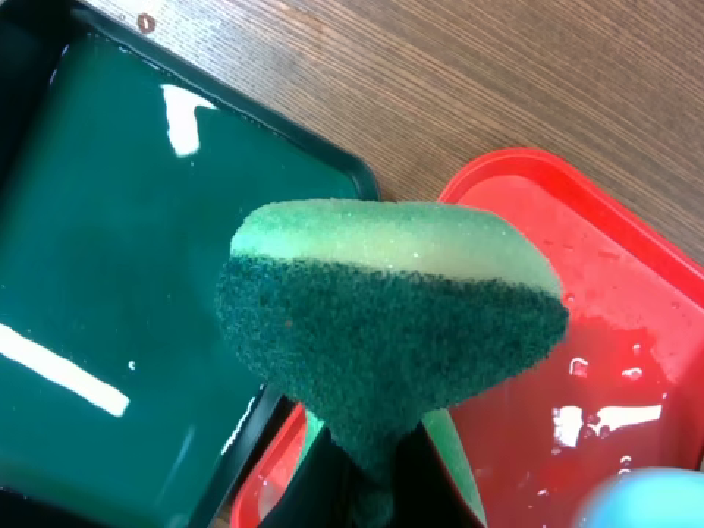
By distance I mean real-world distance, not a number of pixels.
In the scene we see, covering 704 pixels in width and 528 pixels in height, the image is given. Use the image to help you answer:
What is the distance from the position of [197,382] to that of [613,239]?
0.258 metres

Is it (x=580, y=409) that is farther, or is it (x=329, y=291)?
(x=580, y=409)

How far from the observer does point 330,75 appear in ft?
0.838

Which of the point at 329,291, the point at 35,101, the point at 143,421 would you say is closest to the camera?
the point at 329,291

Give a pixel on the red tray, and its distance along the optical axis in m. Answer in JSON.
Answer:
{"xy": [640, 338], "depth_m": 0.284}

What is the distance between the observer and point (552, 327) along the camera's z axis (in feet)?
0.239

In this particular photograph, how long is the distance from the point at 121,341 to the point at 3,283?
2.64 inches

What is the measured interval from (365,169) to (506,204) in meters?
0.086

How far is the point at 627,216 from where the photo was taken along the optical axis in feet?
0.861

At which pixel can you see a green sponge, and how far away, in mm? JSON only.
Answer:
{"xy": [390, 330], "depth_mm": 69}

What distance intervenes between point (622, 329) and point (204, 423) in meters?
0.257

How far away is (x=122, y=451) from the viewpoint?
0.282 meters

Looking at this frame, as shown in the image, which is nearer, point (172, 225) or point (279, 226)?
point (279, 226)

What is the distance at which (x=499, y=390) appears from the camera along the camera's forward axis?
0.939ft

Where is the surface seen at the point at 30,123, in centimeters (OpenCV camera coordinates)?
(-16.3, -7.1, 24.9)

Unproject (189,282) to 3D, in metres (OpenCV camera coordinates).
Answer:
(-0.089, 0.010, 0.267)

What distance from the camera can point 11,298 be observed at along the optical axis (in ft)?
0.870

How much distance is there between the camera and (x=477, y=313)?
0.227 feet

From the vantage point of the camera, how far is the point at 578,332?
0.924 feet
